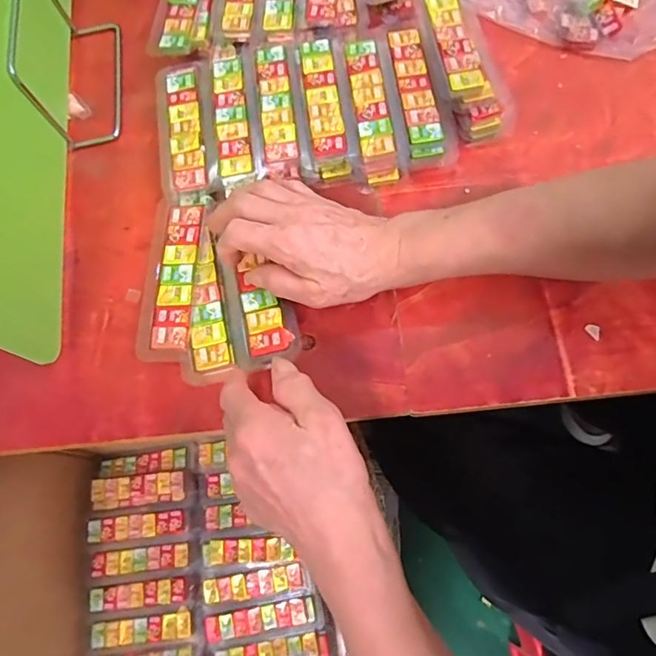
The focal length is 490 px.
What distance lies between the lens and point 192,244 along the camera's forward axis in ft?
1.258

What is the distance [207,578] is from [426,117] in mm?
567

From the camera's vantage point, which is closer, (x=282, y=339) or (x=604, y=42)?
(x=282, y=339)

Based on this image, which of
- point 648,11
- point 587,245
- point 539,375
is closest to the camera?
point 587,245

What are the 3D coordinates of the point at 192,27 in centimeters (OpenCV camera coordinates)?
(-12.2, -27.1, 44.2)

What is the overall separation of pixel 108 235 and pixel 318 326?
20.6 centimetres

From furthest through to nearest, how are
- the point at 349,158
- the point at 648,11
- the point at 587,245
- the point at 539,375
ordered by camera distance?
the point at 648,11 → the point at 349,158 → the point at 539,375 → the point at 587,245

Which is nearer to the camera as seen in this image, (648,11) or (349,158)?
(349,158)

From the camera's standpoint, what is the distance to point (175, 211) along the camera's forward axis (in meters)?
0.394

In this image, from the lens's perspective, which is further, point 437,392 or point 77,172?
point 77,172

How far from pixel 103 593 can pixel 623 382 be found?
612 mm

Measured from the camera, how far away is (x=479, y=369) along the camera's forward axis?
13.97 inches

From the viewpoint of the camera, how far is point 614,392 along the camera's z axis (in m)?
0.340

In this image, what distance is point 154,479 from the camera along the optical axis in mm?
619

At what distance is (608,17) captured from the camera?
42.8 centimetres

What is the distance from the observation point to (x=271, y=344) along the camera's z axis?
347mm

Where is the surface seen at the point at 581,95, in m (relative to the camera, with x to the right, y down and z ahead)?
(0.217, -0.199, 0.421)

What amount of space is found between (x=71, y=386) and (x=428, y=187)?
1.076ft

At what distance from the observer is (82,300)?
1.329 ft

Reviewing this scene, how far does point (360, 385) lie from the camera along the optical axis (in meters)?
0.356

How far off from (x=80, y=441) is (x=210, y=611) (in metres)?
0.337

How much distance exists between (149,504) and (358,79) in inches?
21.16

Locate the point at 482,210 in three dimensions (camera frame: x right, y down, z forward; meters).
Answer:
(0.102, -0.078, 0.325)
